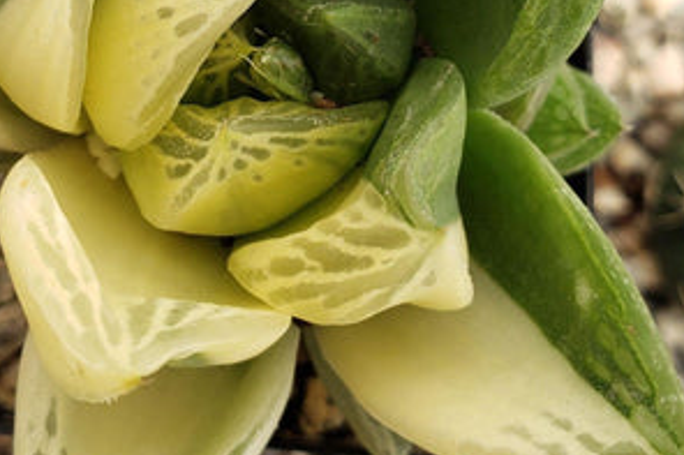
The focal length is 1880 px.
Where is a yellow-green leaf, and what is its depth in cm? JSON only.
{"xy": [116, 280], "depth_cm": 13.3}
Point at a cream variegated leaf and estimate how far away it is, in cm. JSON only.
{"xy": [504, 405], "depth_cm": 13.7}
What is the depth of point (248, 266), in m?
0.138
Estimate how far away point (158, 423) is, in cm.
14.6
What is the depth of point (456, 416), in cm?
13.8
